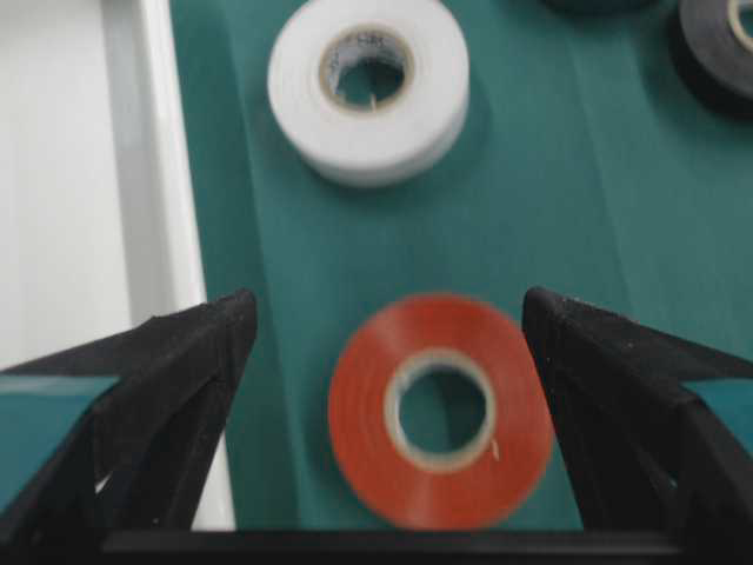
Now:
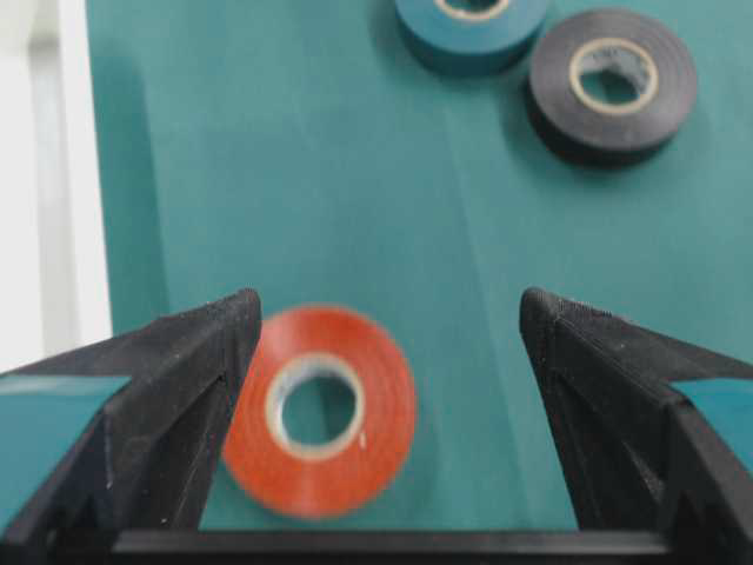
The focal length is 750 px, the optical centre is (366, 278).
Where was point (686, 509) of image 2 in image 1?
on the gripper
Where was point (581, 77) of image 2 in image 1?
[741, 14]
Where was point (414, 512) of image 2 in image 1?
[550, 526]
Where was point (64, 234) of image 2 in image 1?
[151, 211]
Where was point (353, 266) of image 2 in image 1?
[473, 245]
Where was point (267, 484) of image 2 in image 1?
[389, 497]
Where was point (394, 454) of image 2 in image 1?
[532, 467]
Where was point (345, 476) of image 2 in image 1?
[476, 490]
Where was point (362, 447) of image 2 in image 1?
[495, 458]
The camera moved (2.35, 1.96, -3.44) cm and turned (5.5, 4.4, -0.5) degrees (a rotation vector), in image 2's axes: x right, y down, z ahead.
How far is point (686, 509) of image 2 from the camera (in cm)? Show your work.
In image 1: it moves with the camera, so can't triangulate
Estimated depth: about 9.0 cm
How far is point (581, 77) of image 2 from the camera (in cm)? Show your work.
In image 1: (741, 14)
Lens distortion: small
With the camera's turn undone = (741, 14) rotated by (-5.5, -4.4, 0.5) degrees = (664, 103)
Shift in x = 664 - 581 = 83 px
Pixels from centre = 664 - 366 = 298 px
Depth = (focal length * move right - pixels from centre * move ahead) / shift = (750 * 2.35 - 298 * (-3.44)) / 83 = (1762.5 - (-1025.12)) / 83 = 2787.62 / 83 = 33.6 cm
